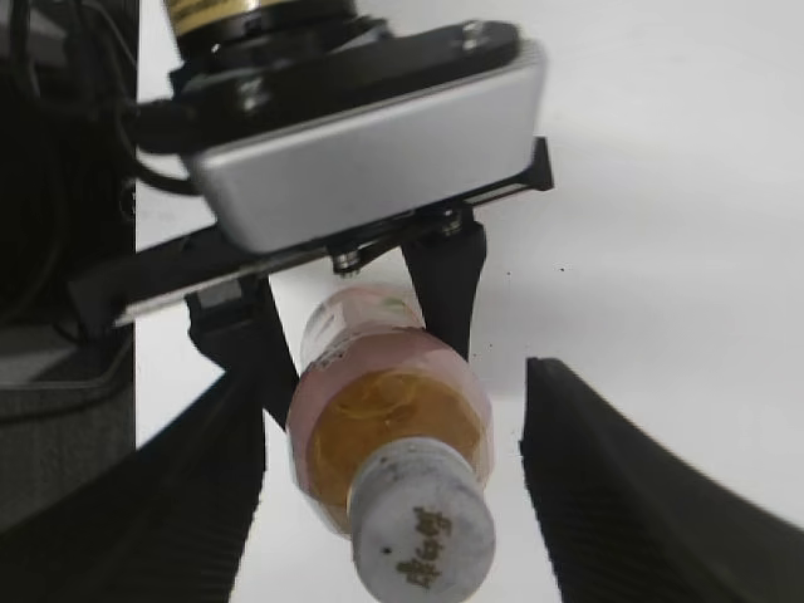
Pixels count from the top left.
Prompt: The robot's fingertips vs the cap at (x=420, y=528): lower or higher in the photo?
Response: higher

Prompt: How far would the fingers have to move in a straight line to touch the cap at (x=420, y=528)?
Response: about 2.3 cm

